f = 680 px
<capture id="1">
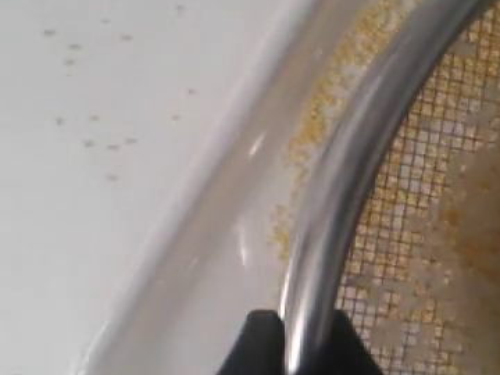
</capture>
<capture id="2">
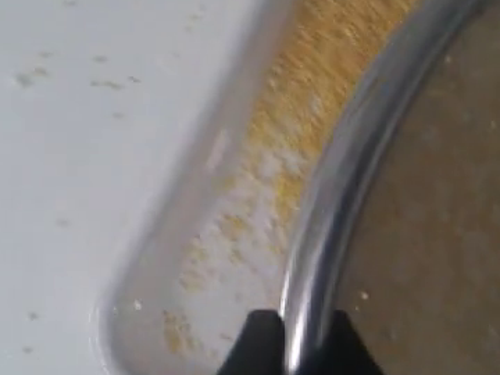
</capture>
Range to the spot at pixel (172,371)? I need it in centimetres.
21.8 centimetres
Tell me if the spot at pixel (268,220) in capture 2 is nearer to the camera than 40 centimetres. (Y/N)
Y
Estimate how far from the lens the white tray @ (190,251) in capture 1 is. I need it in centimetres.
20.0 centimetres
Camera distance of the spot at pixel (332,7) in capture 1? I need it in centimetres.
19.4 centimetres
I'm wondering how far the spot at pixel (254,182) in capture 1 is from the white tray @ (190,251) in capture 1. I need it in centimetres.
2.7 centimetres
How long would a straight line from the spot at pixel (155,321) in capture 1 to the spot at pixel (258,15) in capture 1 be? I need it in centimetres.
9.3 centimetres
